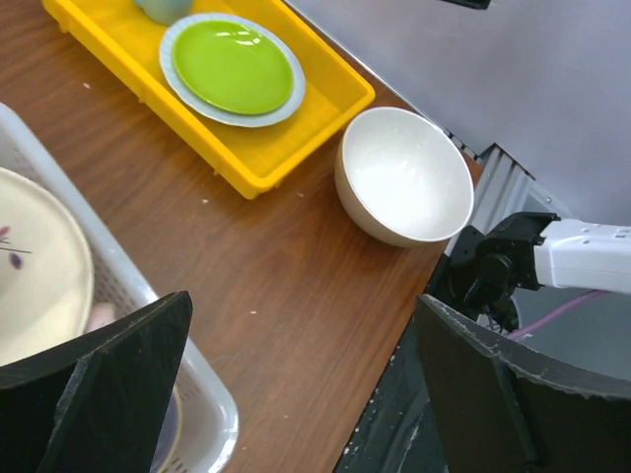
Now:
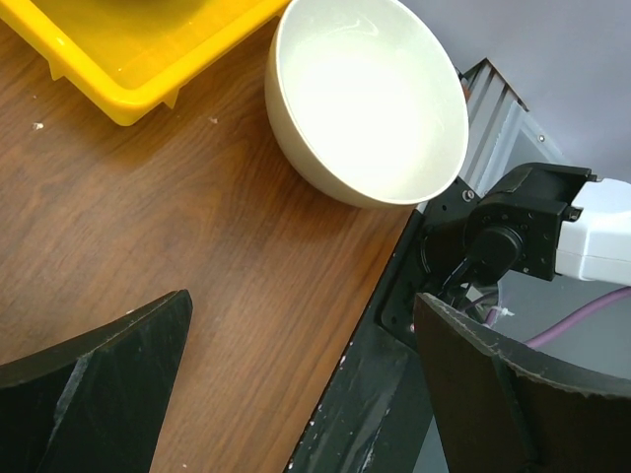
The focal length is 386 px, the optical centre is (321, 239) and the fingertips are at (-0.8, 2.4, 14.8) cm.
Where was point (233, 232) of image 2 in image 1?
[314, 265]
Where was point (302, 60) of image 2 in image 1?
[358, 154]
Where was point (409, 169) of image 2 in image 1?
[434, 221]
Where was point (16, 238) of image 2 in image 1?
[193, 264]
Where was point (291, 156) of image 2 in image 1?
[351, 212]
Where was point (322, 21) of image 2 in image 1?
[371, 131]
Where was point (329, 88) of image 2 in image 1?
[375, 169]
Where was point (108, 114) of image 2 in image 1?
[241, 193]
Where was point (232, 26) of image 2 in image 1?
[315, 138]
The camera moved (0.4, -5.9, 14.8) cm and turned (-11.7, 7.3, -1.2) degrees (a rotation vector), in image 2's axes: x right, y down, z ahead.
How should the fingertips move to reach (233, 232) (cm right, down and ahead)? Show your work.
In image 1: (314, 265)
Lens distortion: small
Corrected for the turn = (314, 265) rotated by (11.7, -7.3, 1.2) degrees = (264, 185)
Disparity in y = 185 − 232 = -47 px
Pixels from centre = 185 − 239 = -54 px
Depth = (focal length × move down − pixels from centre × move ahead) / disparity = (386 × (-5.9) − (-54) × 14.8) / (-47) = (-2277.4 − (-799.2)) / (-47) = -1478.2 / (-47) = 31.5 cm
Right of the camera = (x − centre x) × depth / focal length = (233 − 321) × 31.5 / 386 = -7.2 cm
Down from the camera = (y − centre y) × depth / focal length = (232 − 239) × 31.5 / 386 = -0.6 cm
Offset = (right, down, depth) − fingertips = (-7.2, -0.6, 31.5) − (-0.8, 2.4, 14.8) = (-6.4, -3.0, 16.7) cm
Between the fingers? no
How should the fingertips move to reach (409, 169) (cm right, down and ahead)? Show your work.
In image 1: (434, 221)
Lens distortion: small
Corrected for the turn = (434, 221) rotated by (11.7, -7.3, 1.2) degrees = (386, 144)
Disparity in y = 144 − 169 = -25 px
Pixels from centre = 144 − 239 = -95 px
Depth = (focal length × move down − pixels from centre × move ahead) / disparity = (386 × (-5.9) − (-95) × 14.8) / (-25) = (-2277.4 − (-1406)) / (-25) = -871.4 / (-25) = 34.9 cm
Right of the camera = (x − centre x) × depth / focal length = (409 − 321) × 34.9 / 386 = 8.0 cm
Down from the camera = (y − centre y) × depth / focal length = (169 − 239) × 34.9 / 386 = -6.3 cm
Offset = (right, down, depth) − fingertips = (8.0, -6.3, 34.9) − (-0.8, 2.4, 14.8) = (8.8, -8.7, 20.1) cm
Between the fingers? no
